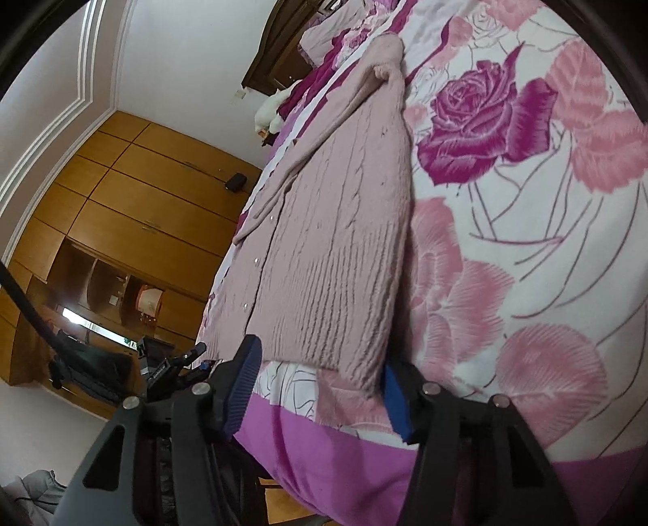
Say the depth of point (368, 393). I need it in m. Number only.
0.093
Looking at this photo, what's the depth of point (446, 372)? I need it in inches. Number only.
2.9
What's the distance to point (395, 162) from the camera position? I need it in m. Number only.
0.130
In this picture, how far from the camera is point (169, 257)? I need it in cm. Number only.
188.9
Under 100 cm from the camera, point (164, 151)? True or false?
false
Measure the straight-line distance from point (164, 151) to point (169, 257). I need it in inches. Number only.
48.3
